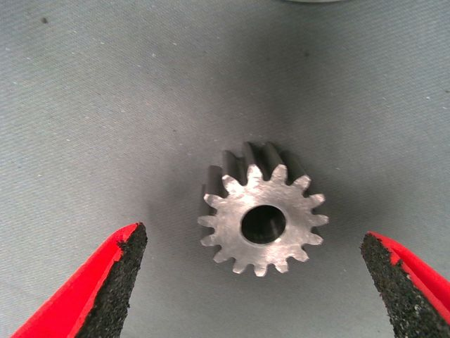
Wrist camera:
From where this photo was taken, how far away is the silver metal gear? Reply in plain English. The distance from the camera to the silver metal gear is 0.092 m.
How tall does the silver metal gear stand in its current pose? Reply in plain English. As it sits, the silver metal gear is 0.024 m tall.
